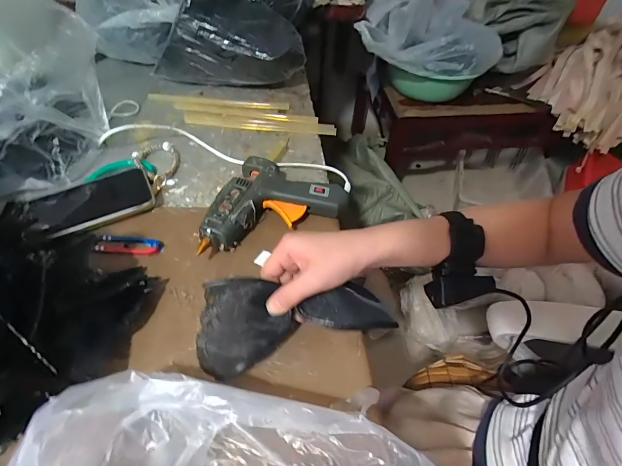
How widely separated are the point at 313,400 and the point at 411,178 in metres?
1.41

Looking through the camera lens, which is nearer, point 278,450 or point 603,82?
point 278,450

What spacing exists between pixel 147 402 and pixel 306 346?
0.15 meters

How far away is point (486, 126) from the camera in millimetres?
1207

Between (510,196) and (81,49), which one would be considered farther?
(510,196)

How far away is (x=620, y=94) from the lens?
1.14m

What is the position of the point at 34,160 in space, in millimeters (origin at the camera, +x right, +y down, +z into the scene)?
(-374, -98, 469)

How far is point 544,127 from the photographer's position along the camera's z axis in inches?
48.83

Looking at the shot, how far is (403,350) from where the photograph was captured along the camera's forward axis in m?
1.05

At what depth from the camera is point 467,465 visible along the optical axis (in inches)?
14.07

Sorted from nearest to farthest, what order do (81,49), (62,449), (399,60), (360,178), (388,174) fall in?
(62,449) < (81,49) < (399,60) < (360,178) < (388,174)

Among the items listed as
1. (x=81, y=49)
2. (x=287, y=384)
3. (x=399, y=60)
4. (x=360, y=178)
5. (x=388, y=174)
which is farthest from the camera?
(x=388, y=174)

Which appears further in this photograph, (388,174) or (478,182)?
(478,182)

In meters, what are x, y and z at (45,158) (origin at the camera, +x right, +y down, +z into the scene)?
(-0.365, -0.102, 0.477)

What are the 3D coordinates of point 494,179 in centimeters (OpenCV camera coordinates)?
(90.2, -26.4, 170.4)

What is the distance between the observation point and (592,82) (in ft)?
3.82

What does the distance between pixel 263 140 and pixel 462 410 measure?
19.66 inches

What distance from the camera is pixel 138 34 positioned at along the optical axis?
2.222ft

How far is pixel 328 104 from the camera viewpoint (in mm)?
1520

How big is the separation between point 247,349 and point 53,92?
0.47 meters

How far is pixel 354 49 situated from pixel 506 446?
3.895 feet

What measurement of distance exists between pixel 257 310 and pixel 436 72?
903 mm

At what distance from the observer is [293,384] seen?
0.35 metres
